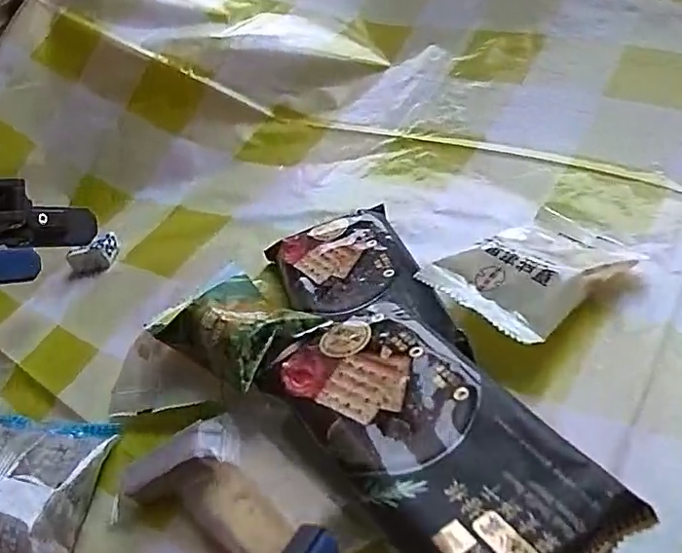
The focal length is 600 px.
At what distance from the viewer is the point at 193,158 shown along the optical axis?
1.411ft

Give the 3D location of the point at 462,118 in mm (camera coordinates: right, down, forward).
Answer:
(72, -102, 369)

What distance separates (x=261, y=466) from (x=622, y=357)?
14.0 cm

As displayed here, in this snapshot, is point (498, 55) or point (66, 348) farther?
point (498, 55)

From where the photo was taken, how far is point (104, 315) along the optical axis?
0.324 meters

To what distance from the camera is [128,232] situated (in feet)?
1.276

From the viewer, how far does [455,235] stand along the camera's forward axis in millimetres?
293

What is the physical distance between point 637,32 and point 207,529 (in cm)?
38.7

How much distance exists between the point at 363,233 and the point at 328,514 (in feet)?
0.483

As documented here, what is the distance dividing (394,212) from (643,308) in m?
0.143

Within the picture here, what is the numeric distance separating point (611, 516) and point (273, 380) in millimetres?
122

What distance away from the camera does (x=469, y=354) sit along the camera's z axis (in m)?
0.214

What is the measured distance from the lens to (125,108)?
0.443 m

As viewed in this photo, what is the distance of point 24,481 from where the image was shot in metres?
0.207

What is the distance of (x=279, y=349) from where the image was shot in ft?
0.716

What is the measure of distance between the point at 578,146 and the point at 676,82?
8.6cm

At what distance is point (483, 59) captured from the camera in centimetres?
39.8

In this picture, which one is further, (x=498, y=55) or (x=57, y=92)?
(x=57, y=92)

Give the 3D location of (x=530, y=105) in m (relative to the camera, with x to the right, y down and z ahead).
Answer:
(0.112, -0.110, 0.354)

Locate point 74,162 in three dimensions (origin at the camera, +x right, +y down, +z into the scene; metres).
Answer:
(-0.216, -0.095, 0.440)

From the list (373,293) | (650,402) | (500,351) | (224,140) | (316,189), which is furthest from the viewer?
(224,140)

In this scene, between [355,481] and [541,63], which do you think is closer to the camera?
[355,481]

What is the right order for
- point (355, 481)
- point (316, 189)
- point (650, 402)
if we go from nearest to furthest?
point (355, 481) → point (650, 402) → point (316, 189)
